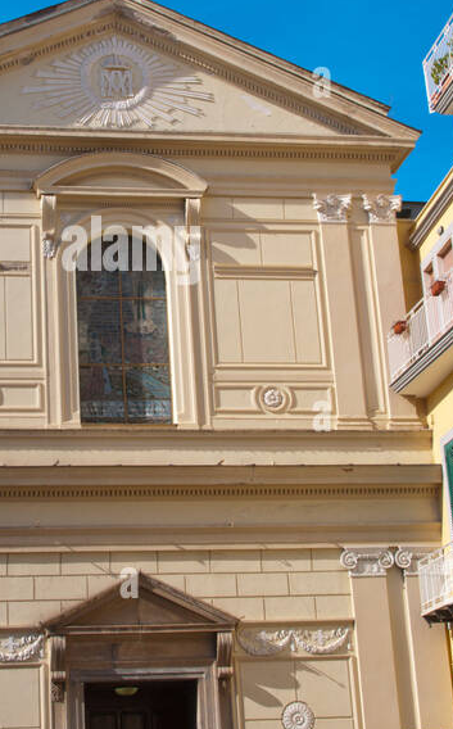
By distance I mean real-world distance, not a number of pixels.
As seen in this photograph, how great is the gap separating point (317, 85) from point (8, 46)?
5620 mm

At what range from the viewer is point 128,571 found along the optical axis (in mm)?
23645

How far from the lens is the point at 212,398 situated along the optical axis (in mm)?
25135

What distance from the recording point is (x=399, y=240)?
27.2 metres

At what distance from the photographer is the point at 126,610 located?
2357cm

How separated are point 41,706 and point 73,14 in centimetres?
1200

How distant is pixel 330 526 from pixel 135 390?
3947 mm

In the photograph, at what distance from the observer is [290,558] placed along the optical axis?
24.5 m

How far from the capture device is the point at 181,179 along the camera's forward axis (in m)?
26.0

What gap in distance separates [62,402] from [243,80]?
22.9ft

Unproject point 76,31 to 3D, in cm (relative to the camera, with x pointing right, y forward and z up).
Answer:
(-269, 2651, 598)

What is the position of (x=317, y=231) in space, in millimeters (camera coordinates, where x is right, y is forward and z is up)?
(1610, 26588, 2359)

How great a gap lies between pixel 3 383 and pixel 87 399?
147 centimetres

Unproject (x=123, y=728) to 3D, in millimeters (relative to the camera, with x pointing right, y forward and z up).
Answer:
(-1648, 24028, -5805)

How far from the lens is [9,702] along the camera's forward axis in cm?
2286

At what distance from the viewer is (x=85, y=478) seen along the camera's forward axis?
23.7 meters

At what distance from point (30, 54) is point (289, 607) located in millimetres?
10578

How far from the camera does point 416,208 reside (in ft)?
90.8
